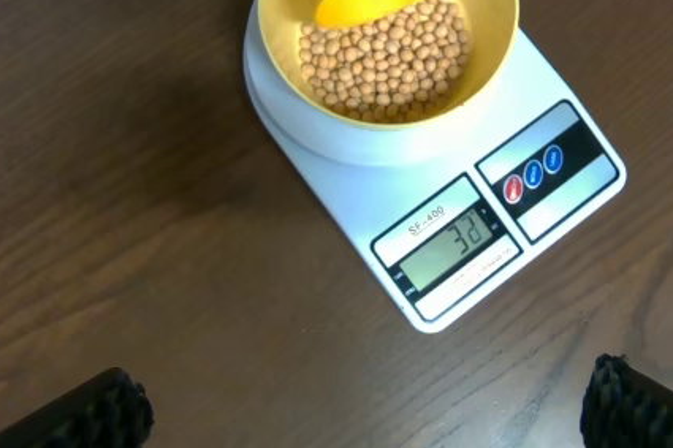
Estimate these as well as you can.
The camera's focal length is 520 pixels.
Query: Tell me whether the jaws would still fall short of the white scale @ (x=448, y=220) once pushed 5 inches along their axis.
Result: yes
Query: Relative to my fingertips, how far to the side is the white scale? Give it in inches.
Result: right by 1.8 inches
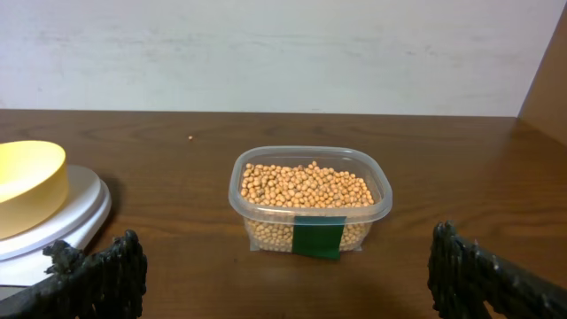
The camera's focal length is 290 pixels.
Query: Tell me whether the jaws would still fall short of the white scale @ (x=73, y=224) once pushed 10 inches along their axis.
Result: no
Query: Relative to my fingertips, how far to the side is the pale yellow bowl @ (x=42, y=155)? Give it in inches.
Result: left by 10.5 inches
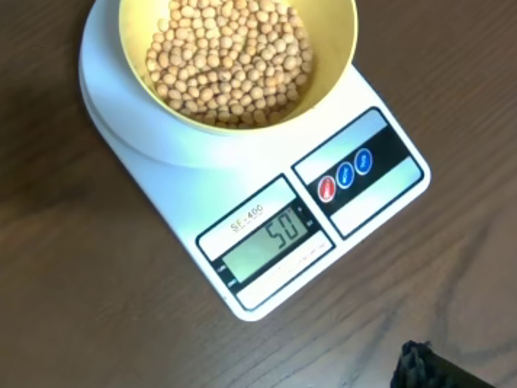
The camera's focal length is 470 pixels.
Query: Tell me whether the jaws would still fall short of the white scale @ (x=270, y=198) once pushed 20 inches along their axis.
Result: no
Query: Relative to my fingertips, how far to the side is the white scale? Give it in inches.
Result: right by 1.9 inches
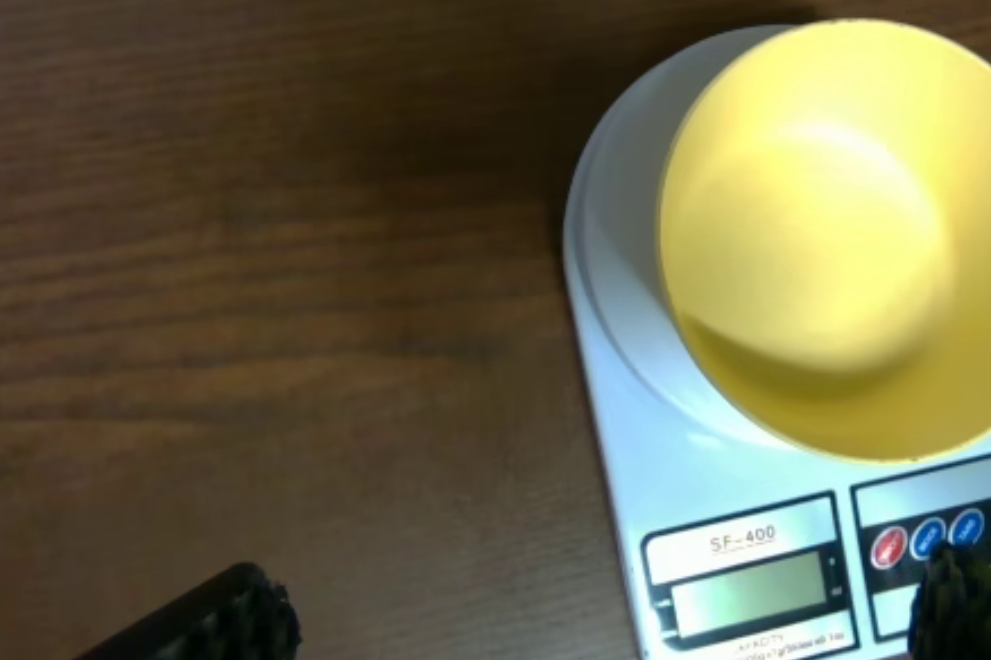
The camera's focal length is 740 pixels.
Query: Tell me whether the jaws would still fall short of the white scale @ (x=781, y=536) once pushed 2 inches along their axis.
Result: yes
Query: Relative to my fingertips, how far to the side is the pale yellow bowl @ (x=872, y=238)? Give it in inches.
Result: right by 3.5 inches
